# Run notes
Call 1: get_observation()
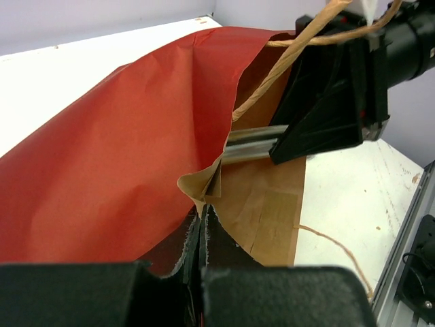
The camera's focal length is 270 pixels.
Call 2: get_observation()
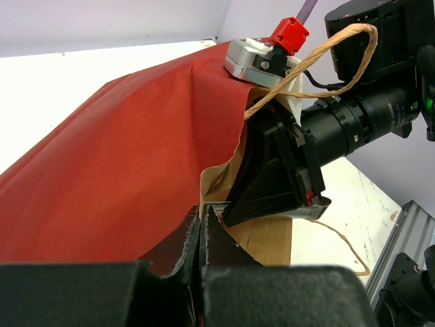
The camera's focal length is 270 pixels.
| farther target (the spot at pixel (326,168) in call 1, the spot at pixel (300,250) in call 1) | The spot at pixel (326,168) in call 1. |
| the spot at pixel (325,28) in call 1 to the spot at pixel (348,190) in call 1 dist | 35.7 cm. |
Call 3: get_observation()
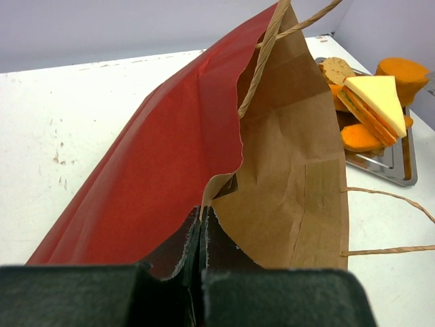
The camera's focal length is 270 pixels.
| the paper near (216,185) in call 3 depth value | 13.9 cm. |
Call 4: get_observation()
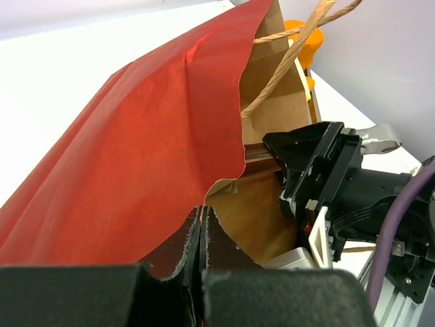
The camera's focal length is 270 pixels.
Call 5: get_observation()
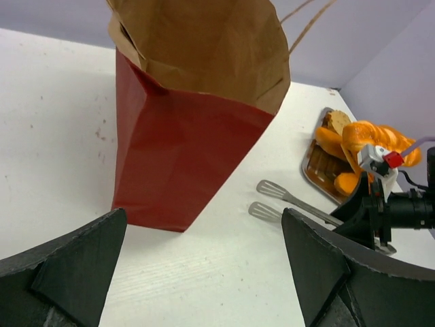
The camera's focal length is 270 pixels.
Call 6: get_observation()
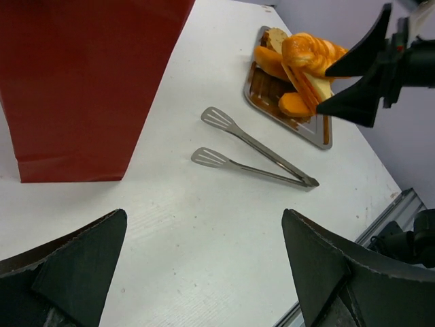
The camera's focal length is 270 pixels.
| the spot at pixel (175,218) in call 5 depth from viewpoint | 37.4 cm. |
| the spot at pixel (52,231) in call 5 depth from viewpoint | 33.9 cm. |
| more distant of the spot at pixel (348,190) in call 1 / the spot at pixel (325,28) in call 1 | The spot at pixel (348,190) in call 1. |
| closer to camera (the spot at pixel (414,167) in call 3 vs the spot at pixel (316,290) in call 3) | The spot at pixel (316,290) in call 3. |
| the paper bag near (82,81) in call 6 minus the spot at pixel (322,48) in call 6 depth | -35.7 cm. |
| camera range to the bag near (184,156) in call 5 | 27.0 cm. |
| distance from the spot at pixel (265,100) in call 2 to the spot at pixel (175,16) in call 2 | 61.9 cm. |
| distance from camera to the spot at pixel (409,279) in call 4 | 43.6 cm. |
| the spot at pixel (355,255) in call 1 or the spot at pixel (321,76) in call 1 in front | The spot at pixel (321,76) in call 1. |
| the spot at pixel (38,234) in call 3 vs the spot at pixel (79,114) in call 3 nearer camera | The spot at pixel (38,234) in call 3. |
